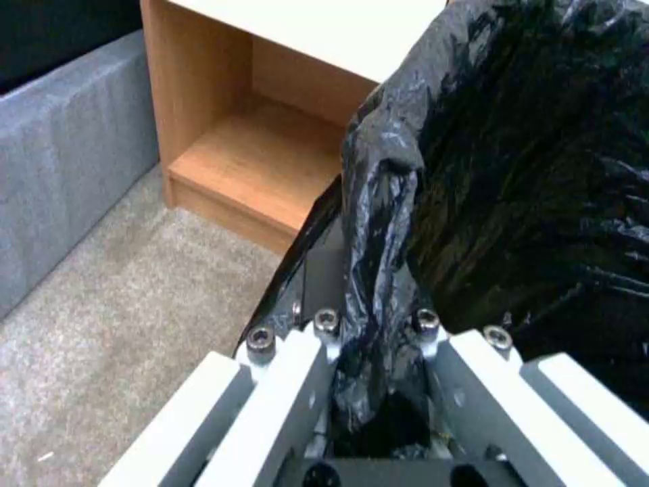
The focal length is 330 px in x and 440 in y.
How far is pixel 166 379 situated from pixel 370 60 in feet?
1.273

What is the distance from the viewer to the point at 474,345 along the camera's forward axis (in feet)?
0.281

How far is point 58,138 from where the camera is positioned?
44.0 centimetres

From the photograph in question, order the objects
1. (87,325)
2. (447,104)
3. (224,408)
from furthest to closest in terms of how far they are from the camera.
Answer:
(87,325)
(447,104)
(224,408)

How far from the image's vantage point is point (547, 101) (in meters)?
0.166

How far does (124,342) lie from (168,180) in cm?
22.6

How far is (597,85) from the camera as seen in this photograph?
0.158m

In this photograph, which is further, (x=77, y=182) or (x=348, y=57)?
(x=77, y=182)

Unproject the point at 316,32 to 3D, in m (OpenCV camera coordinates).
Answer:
(-0.008, -0.177, 0.372)

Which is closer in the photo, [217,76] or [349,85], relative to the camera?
[217,76]

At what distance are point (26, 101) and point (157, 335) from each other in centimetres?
27.4

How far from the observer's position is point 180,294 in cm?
50.4

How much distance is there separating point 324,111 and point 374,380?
709mm

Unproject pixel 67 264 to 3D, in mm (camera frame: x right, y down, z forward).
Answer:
(-387, 26, 495)

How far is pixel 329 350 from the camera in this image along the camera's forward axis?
9.6 cm

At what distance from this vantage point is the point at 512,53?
14.9 centimetres

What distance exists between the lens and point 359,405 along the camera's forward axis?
94mm

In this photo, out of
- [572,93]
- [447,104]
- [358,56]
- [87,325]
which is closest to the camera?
[447,104]

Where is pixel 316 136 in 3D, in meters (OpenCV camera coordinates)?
(-0.014, -0.168, 0.707)

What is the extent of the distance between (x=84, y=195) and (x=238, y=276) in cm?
24.9

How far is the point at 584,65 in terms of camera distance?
154mm

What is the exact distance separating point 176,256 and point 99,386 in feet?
0.604

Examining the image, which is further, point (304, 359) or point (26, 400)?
point (26, 400)
